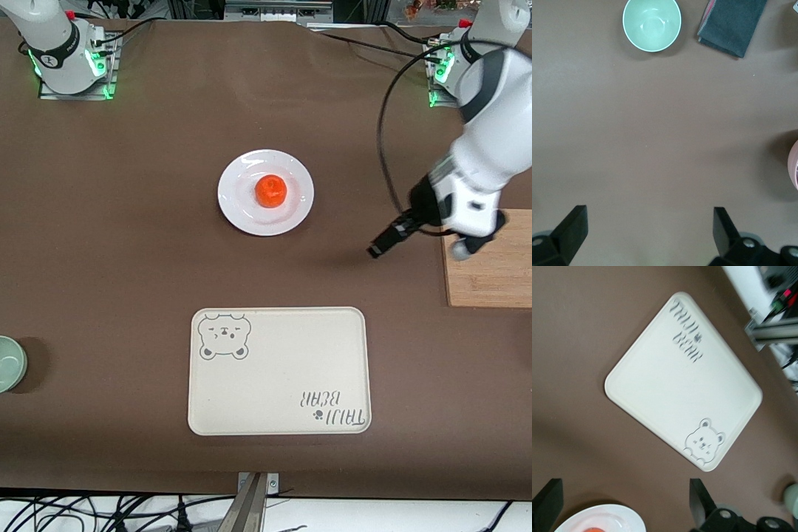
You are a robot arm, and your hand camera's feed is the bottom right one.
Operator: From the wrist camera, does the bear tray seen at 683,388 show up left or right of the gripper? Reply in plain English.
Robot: Right!
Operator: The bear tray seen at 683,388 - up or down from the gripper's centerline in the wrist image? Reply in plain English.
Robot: Up, in its own frame.
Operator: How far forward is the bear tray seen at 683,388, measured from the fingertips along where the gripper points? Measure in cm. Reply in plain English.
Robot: 33.6 cm ahead.
